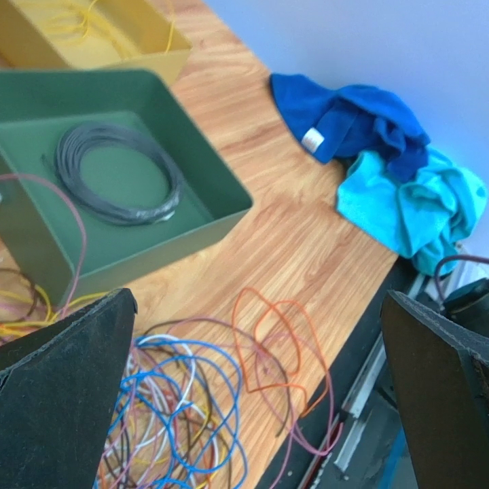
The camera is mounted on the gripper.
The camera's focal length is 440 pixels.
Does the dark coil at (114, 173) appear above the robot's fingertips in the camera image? Yes.
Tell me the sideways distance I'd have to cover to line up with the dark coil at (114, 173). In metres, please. 0.139 m left.
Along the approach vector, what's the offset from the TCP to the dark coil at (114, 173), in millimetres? Approximately 242 mm.
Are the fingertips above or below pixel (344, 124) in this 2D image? Below.
